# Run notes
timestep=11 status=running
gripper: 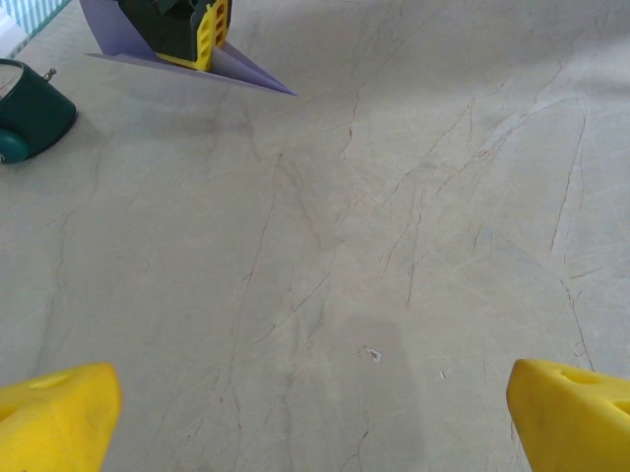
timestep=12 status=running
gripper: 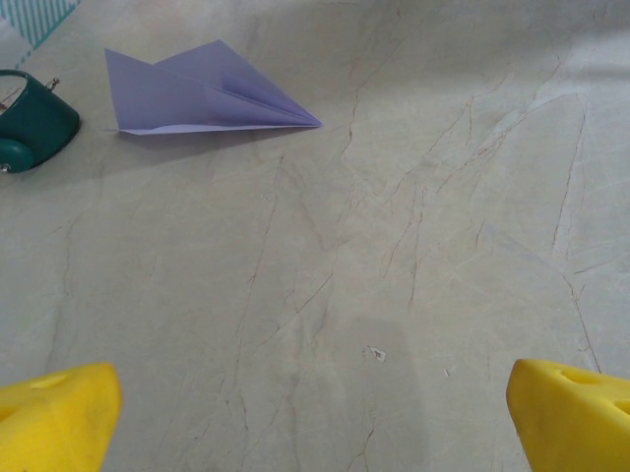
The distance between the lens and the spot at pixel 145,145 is thirty-four centimetres.
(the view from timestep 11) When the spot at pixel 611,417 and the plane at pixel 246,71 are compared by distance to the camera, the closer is the spot at pixel 611,417.
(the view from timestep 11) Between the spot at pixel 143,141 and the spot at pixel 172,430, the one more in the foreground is the spot at pixel 172,430.
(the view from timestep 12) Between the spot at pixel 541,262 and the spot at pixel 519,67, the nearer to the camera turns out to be the spot at pixel 541,262.
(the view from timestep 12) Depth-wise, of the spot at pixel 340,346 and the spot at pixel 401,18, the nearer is the spot at pixel 340,346.
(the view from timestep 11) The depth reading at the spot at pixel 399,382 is twenty centimetres.
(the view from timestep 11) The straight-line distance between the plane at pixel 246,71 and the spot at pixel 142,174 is twelve centimetres.
